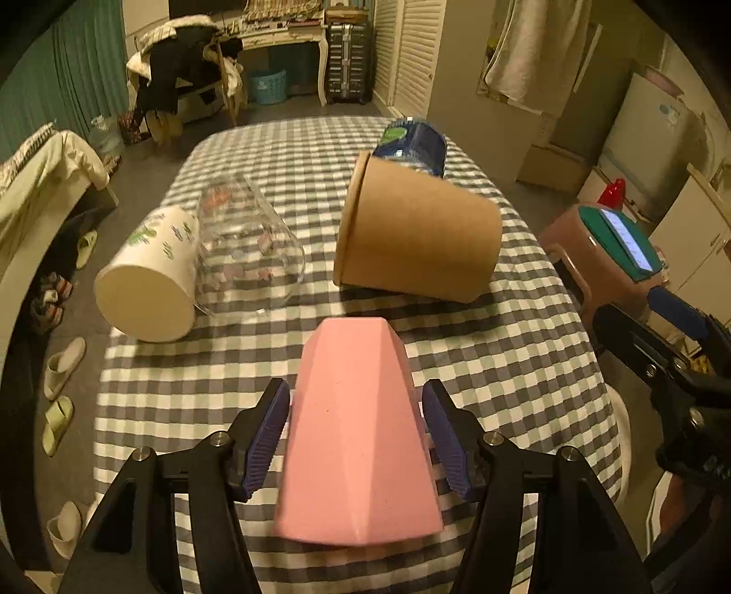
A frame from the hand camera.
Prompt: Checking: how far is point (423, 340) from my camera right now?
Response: approximately 172 mm

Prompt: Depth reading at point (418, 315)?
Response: approximately 182 mm

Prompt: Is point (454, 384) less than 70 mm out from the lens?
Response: no

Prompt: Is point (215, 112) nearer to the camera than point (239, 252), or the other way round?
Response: point (239, 252)

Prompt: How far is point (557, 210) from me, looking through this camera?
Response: approximately 1166 mm

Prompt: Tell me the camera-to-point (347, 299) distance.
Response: approximately 187 mm

